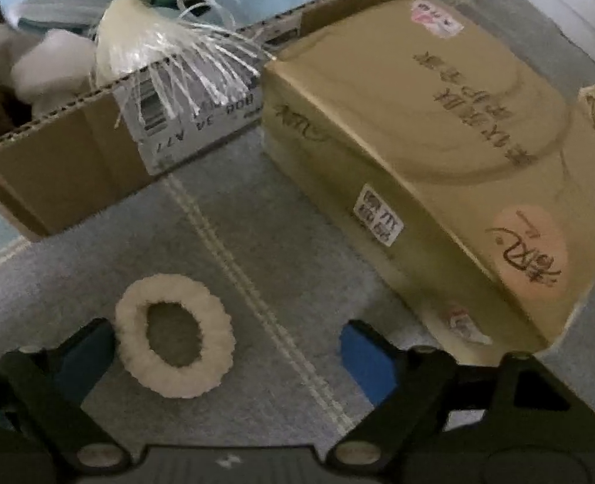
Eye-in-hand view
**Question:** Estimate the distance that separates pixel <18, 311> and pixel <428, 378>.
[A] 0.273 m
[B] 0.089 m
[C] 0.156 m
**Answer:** C

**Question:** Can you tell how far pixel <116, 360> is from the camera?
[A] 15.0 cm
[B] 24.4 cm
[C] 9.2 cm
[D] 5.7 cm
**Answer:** A

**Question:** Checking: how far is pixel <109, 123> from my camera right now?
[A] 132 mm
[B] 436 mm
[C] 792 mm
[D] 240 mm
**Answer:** A

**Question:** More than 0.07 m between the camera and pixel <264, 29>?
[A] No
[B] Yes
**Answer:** B

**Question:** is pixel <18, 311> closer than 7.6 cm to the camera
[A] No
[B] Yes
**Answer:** A

